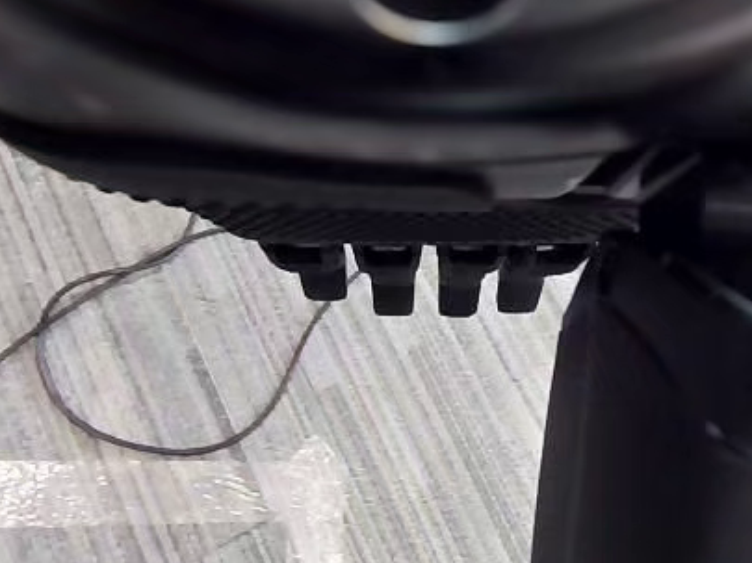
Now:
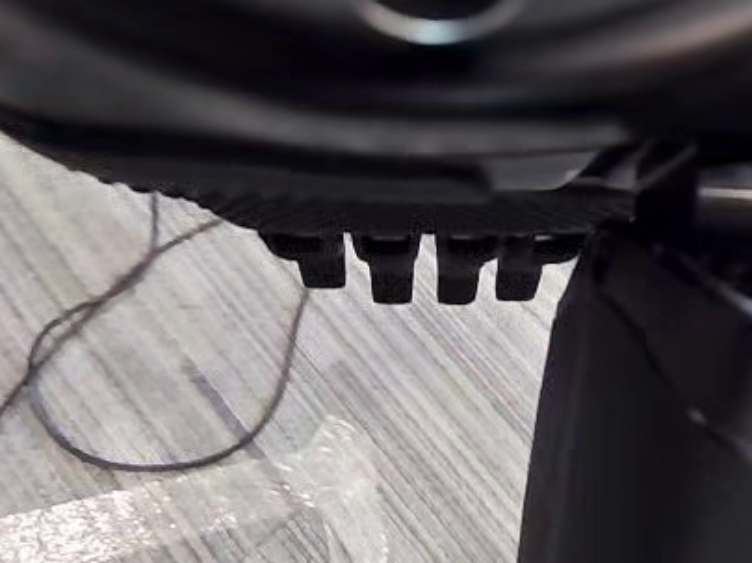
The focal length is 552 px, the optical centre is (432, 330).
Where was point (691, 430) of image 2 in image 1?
on the gripper
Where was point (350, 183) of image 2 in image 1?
on the gripper
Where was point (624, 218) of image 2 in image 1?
on the gripper
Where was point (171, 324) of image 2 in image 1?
[189, 312]
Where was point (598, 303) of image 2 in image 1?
on the gripper
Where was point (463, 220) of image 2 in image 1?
on the gripper
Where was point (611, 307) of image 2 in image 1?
on the gripper
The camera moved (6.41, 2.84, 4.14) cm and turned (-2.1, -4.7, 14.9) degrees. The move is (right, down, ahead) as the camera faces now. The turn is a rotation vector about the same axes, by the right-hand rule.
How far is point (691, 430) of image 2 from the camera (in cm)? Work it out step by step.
Match in image 1: it moves with the camera, so can't triangulate
Depth by eye ≈ 5.1 cm
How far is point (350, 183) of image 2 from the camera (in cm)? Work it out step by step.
Match in image 1: it moves with the camera, so can't triangulate
Depth by eye ≈ 6.0 cm
